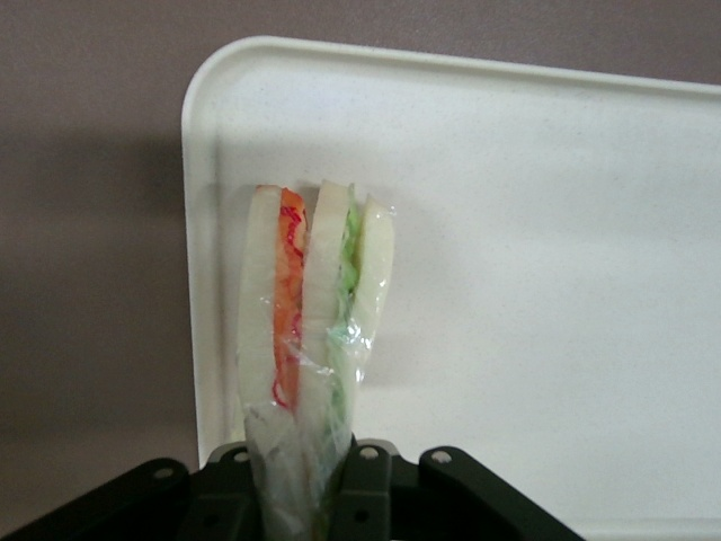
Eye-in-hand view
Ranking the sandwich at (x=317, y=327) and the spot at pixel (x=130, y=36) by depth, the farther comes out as the spot at pixel (x=130, y=36).
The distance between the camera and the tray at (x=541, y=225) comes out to 205 millimetres.
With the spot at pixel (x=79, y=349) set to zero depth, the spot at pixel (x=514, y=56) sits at -28 millimetres.
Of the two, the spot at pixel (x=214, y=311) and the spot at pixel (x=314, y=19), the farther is the spot at pixel (x=214, y=311).
